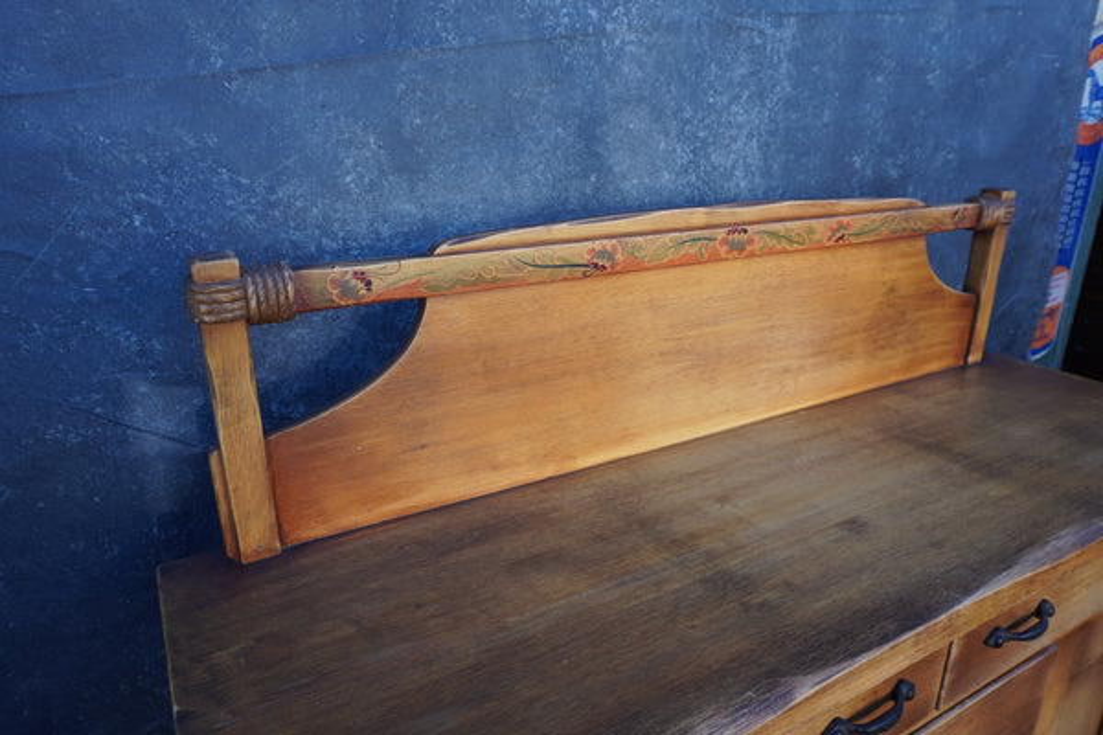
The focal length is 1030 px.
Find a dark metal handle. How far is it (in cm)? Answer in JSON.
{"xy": [1023, 634], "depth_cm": 117.4}
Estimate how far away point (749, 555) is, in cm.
112.6
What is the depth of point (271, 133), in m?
1.18
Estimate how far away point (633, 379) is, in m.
1.30
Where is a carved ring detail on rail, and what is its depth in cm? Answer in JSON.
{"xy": [245, 296], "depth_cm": 104.5}
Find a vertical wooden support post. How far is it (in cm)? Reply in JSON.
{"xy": [236, 427], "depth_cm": 106.9}
